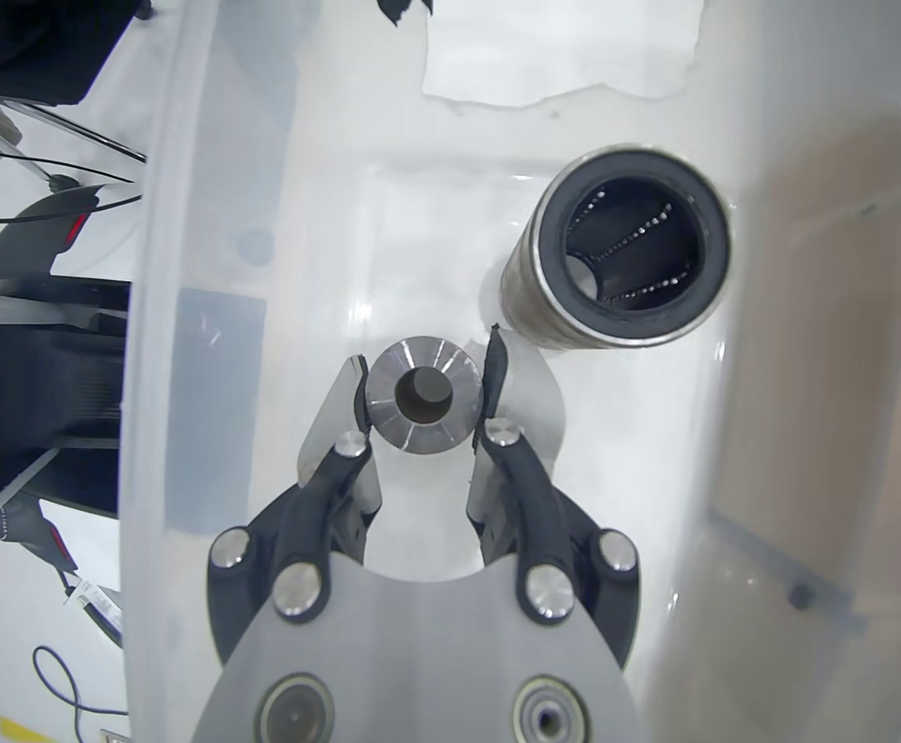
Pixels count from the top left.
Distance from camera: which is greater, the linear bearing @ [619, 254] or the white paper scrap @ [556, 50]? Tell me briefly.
The white paper scrap is the farther one.
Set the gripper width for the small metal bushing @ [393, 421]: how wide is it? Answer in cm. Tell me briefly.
Maybe 3.7 centimeters.
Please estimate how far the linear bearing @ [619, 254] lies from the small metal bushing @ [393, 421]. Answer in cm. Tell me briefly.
Approximately 9.9 centimeters.
